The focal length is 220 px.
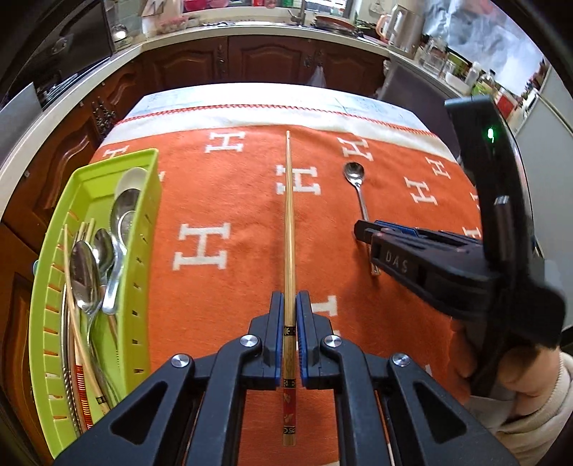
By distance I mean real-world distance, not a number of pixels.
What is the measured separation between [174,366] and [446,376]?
0.225 metres

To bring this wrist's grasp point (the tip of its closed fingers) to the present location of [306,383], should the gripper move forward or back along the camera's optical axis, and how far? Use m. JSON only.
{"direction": "back", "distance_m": 0.064}

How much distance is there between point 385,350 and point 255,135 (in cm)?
28.2

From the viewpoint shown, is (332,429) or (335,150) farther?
(335,150)

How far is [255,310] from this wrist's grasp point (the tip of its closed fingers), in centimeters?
4.0

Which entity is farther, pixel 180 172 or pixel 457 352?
pixel 180 172

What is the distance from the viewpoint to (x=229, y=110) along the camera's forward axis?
0.966 ft

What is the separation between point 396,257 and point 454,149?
761mm

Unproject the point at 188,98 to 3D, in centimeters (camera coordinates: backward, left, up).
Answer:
(-32.4, 18.5, 27.4)

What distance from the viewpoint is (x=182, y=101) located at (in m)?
0.318

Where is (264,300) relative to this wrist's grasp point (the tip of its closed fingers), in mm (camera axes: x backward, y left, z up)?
(-34, 15, -9)

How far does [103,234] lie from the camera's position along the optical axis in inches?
5.94

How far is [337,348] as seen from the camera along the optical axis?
2.95 inches

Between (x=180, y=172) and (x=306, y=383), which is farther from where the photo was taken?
(x=180, y=172)

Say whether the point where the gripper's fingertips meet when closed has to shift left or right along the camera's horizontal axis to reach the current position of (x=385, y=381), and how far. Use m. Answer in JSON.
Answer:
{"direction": "right", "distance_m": 0.037}

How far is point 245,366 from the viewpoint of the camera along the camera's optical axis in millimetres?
70

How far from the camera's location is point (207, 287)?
163mm

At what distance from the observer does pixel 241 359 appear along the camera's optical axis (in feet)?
0.229

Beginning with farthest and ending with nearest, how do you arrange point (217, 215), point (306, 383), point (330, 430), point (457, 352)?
1. point (217, 215)
2. point (330, 430)
3. point (457, 352)
4. point (306, 383)

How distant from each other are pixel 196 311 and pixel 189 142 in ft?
0.696

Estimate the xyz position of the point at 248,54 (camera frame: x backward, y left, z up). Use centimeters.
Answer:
(-63.8, 14.7, 75.7)

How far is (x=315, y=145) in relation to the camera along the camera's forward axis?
0.266 metres

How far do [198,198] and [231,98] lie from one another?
0.250 metres

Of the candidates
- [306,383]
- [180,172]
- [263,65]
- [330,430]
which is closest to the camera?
[306,383]

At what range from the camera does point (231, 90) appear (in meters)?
0.352

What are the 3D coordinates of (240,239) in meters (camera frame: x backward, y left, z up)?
(-0.187, 0.038, 0.003)

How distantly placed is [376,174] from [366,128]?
0.123 m
